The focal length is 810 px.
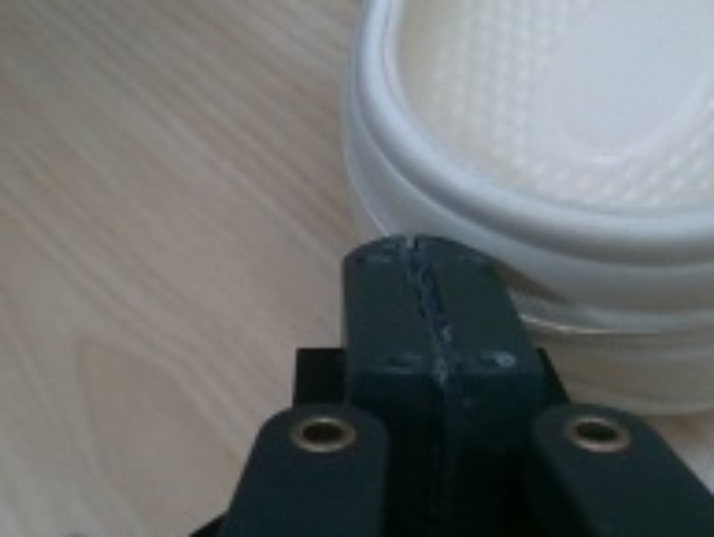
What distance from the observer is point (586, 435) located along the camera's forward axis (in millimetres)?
75

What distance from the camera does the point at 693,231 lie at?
0.089 metres

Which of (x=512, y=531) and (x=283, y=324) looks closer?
(x=512, y=531)

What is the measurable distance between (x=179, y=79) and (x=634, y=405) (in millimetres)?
144

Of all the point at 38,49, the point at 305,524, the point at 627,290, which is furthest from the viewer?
the point at 38,49

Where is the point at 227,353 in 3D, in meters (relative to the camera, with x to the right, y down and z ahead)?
(-0.028, 0.018, 0.172)

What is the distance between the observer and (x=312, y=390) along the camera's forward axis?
88mm

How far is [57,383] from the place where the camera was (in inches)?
6.96

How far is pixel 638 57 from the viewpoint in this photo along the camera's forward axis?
124 millimetres

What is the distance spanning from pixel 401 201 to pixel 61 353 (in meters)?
0.104

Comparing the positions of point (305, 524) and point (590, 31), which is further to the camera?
point (590, 31)

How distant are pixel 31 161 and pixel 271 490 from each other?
17.0 cm

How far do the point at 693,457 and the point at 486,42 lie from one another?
81 millimetres

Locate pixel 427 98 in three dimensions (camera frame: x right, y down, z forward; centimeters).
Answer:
(1.1, -2.6, 12.4)

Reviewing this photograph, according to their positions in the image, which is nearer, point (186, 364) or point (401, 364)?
point (401, 364)

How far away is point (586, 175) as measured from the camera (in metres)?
0.112

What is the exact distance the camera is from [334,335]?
0.169 meters

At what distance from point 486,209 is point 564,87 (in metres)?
0.039

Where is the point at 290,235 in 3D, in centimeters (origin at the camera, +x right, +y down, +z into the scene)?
(-1.5, -0.8, 18.2)

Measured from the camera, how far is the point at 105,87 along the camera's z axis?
0.215m

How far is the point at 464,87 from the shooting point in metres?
0.128

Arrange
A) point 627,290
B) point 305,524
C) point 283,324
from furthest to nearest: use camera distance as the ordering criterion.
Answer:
point 283,324 > point 627,290 > point 305,524

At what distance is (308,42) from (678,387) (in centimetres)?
13.2
